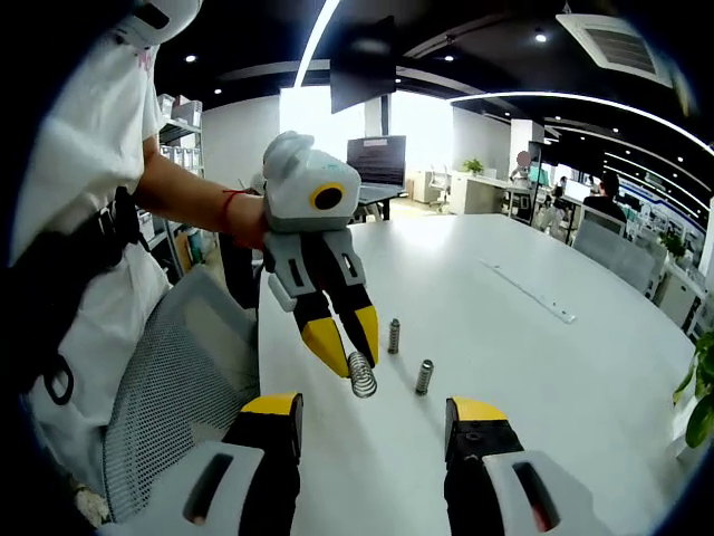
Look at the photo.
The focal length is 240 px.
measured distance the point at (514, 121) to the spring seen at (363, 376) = 634.4 cm
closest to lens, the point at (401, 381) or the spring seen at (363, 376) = The spring seen at (363, 376)
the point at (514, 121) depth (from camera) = 376.4 cm
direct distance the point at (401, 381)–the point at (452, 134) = 528.6 cm
